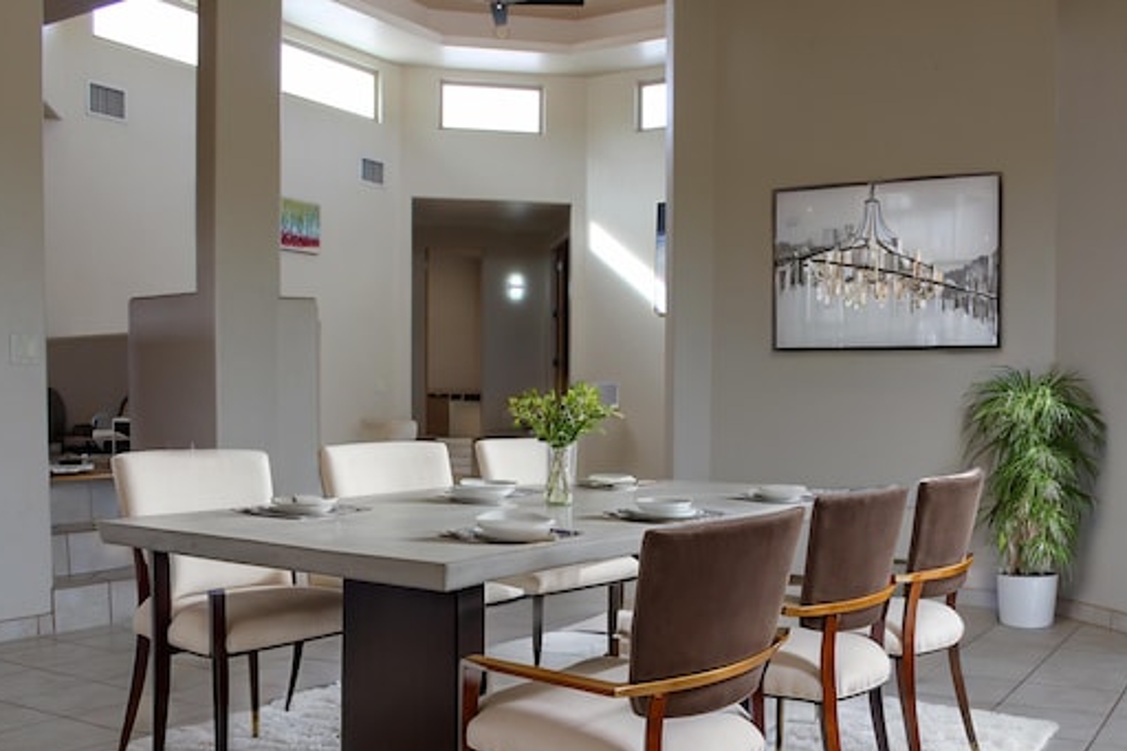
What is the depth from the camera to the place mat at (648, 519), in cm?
287.3
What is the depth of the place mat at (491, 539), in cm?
244.8
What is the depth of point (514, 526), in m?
2.35
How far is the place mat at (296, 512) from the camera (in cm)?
285.3
